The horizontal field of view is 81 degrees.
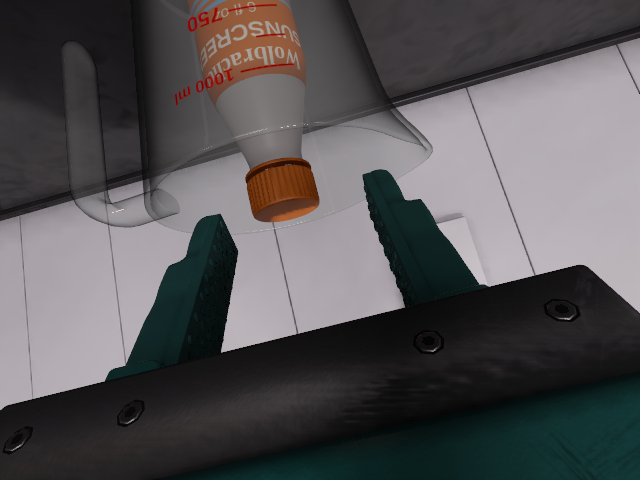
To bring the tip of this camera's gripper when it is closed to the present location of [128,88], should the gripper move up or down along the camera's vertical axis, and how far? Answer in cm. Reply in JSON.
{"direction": "up", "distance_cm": 10.7}

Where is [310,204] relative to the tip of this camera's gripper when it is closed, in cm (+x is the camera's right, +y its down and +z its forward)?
(0.5, -0.6, 2.1)

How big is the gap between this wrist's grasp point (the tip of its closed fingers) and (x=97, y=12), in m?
0.190

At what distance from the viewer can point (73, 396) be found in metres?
0.069

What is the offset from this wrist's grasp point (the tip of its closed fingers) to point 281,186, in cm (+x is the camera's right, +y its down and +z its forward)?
(-0.7, -1.3, 0.9)

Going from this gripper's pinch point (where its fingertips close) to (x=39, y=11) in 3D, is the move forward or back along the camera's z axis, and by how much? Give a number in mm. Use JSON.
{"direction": "forward", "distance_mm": 62}

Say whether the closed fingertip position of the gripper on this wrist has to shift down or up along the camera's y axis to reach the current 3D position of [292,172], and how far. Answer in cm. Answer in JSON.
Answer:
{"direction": "up", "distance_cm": 1.9}

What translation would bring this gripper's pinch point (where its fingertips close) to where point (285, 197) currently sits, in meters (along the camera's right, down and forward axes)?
(-0.006, -0.008, 0.008)

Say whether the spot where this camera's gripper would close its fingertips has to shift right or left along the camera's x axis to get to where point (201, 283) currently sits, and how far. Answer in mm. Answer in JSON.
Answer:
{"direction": "left", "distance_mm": 27}

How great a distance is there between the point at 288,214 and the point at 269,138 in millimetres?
36

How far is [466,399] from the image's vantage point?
5.0 centimetres

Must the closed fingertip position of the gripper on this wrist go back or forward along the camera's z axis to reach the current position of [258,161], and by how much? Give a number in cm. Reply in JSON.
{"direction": "forward", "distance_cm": 1.9}

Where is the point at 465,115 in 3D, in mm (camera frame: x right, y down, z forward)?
(153, -131, 391)

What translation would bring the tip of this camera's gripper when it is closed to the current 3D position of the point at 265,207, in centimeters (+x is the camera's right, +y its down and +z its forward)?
(-1.4, -0.4, 1.0)

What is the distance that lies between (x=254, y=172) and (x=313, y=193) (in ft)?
0.092

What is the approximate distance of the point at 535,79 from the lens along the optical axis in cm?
38.9

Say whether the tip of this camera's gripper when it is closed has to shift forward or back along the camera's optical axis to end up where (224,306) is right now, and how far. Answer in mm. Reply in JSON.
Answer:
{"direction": "back", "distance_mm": 28}

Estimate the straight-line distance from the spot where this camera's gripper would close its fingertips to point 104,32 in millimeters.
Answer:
196

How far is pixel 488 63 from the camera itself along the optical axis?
375mm

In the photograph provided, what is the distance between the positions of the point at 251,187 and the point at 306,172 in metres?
0.026
